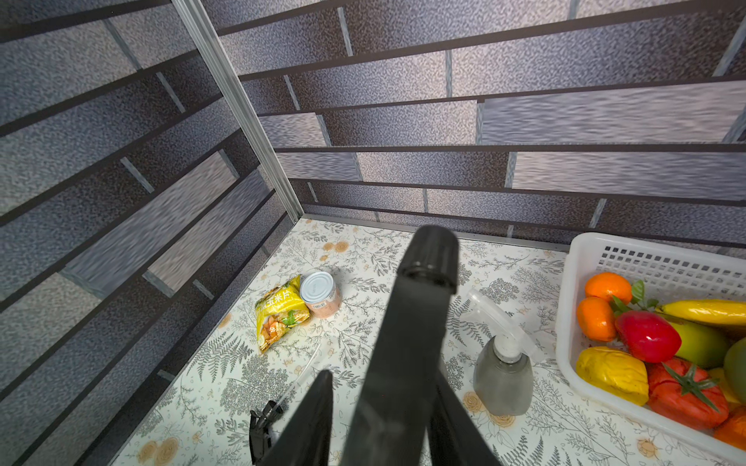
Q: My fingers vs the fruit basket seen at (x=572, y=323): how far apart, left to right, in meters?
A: right: 0.281
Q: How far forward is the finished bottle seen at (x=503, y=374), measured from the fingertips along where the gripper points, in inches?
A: 6.0
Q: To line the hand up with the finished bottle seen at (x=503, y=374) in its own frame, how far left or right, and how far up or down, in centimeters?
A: right: 15.3, then down: 19.7
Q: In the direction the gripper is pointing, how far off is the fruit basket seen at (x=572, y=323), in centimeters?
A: 22.4
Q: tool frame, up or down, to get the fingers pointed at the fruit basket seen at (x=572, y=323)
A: down
